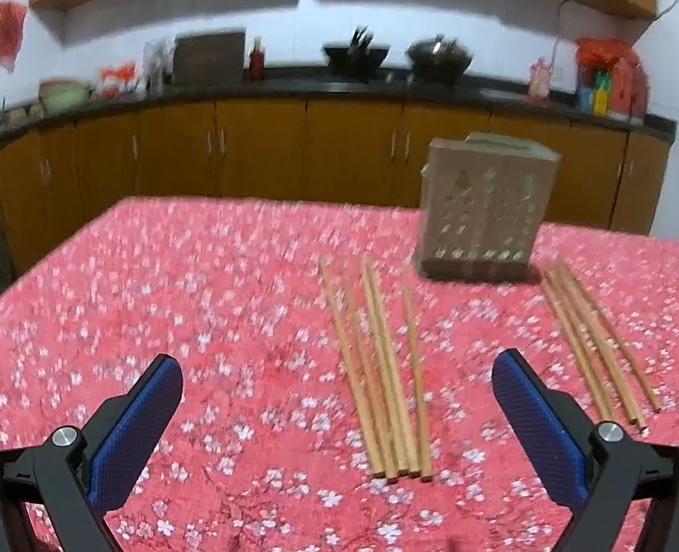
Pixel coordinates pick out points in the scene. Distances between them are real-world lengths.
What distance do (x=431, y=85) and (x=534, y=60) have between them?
854 mm

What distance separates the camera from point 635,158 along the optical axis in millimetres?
1382

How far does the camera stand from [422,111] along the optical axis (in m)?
1.357

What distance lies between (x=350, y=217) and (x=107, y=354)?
1.184ft

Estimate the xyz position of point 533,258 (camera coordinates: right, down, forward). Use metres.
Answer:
(0.247, -0.018, 0.430)

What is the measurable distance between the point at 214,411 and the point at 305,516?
9.4cm

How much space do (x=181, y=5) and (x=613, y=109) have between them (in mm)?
2483

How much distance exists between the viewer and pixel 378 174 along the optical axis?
1498 mm

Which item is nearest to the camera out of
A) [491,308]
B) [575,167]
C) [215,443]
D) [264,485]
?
[264,485]

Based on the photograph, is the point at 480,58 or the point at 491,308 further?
the point at 480,58

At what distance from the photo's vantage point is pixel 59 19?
56.77 inches

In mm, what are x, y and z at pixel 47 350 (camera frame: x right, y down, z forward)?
(-255, 71, 250)

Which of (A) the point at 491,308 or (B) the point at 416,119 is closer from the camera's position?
(A) the point at 491,308

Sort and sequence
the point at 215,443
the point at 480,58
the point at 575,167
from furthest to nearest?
1. the point at 480,58
2. the point at 575,167
3. the point at 215,443

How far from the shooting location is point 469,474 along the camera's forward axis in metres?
0.192

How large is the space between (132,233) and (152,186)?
4.132 feet

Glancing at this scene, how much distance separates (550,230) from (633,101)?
1.812 metres

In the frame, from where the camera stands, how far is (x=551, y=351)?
285 millimetres

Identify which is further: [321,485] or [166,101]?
[166,101]

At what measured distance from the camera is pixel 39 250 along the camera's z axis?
1.223 m

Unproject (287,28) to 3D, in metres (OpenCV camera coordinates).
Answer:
(-0.275, -1.298, 1.647)

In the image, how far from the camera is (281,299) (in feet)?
1.126

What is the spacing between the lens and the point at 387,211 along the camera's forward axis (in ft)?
1.774
